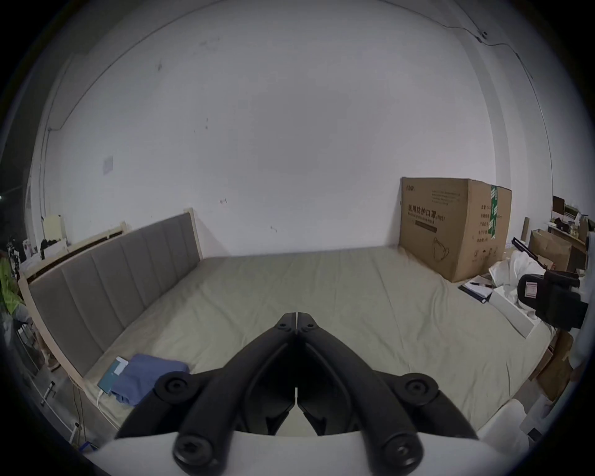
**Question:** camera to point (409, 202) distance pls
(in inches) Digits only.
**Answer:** 39.9

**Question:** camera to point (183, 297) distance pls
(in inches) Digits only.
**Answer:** 27.4

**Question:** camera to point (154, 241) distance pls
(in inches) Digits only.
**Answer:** 28.0

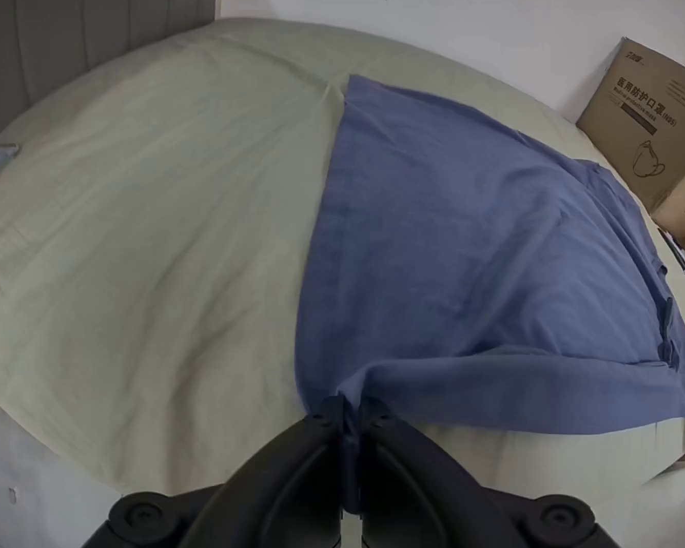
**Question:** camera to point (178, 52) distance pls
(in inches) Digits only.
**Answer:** 15.9

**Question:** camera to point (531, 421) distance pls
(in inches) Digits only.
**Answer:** 5.0

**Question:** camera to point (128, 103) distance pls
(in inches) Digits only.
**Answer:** 10.4

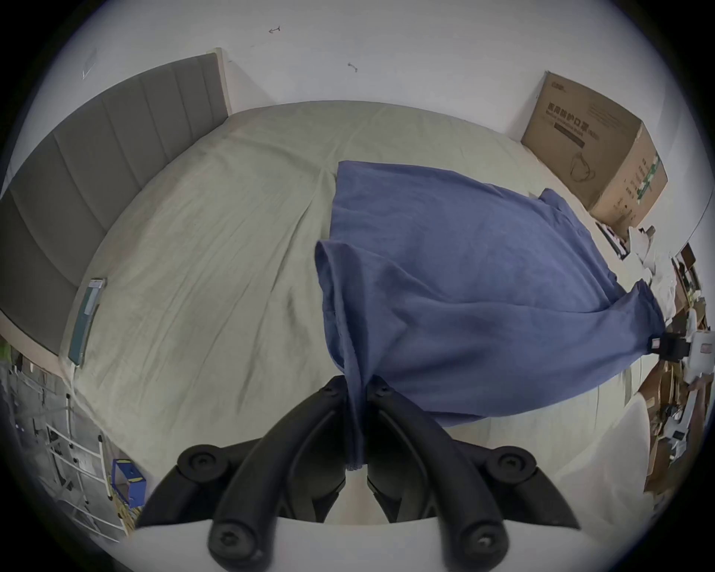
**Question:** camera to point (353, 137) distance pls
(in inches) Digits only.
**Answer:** 15.9

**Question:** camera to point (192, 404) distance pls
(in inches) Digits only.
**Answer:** 5.2

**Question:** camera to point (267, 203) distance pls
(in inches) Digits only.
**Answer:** 10.5

